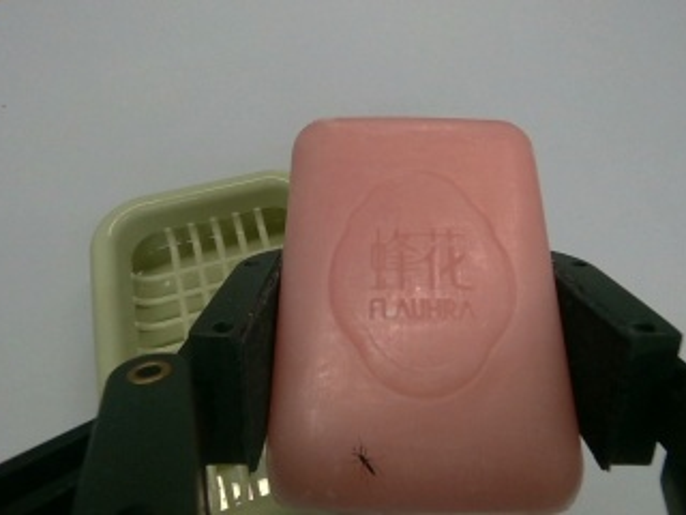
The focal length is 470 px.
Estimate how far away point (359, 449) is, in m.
0.072
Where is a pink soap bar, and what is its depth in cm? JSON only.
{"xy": [421, 423], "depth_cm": 7.3}
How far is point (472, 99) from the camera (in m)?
0.257
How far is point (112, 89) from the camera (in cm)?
24.3
